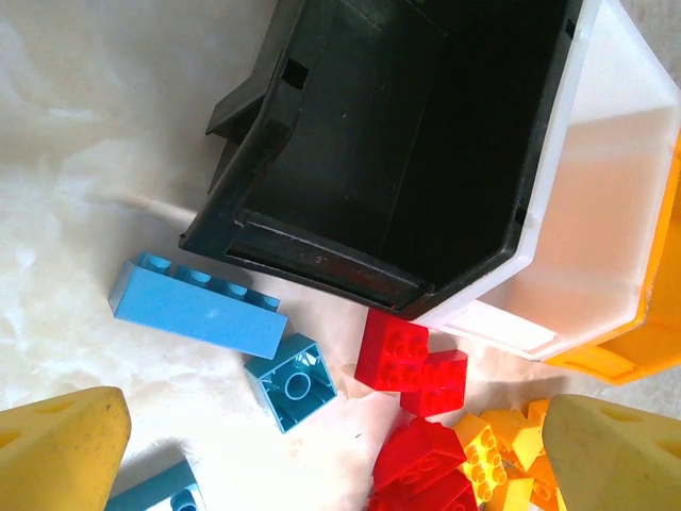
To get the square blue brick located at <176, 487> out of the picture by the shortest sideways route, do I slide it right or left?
left
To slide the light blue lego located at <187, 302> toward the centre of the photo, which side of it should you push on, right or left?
left
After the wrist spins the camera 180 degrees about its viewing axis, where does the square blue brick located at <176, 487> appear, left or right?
right
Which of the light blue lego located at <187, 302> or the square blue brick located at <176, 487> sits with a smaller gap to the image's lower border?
the square blue brick
